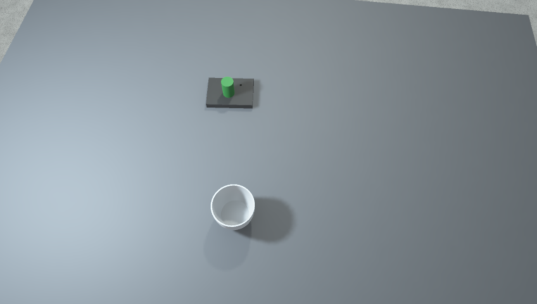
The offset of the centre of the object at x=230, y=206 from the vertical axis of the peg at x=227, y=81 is 25 cm.
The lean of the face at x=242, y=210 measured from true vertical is 90°.
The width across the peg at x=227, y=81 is 2 cm.
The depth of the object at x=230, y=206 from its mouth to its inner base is 5 cm.
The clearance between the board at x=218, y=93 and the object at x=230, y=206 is 18 cm.
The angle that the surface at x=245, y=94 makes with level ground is 0°.
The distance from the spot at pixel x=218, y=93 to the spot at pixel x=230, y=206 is 23 cm.
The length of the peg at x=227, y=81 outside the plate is 4 cm.
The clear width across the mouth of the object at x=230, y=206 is 7 cm.
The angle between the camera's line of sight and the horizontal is 65°.
